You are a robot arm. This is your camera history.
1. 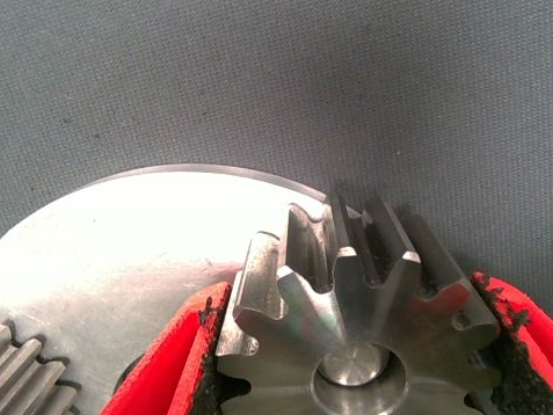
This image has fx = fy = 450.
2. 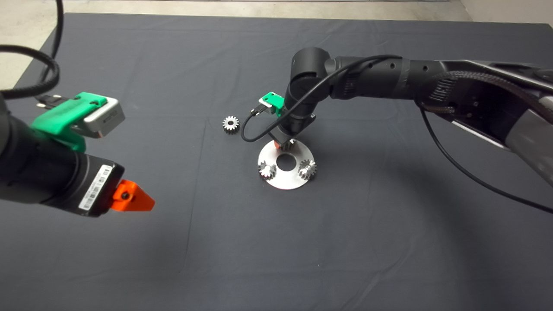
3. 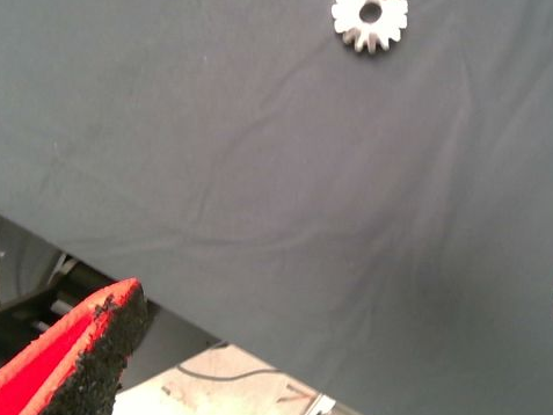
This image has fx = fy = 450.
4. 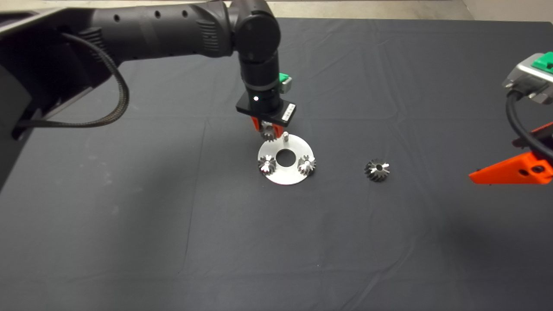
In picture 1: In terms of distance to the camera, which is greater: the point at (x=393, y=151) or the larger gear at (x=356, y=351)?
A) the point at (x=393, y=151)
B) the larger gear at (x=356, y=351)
A

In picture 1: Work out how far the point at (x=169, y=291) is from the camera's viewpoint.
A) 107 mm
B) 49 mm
A

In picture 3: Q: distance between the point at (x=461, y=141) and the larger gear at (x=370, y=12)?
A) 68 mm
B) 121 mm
B

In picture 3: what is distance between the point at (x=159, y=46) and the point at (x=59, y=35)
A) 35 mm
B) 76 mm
B

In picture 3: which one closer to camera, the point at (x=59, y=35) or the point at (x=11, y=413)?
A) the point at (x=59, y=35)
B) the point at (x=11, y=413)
B

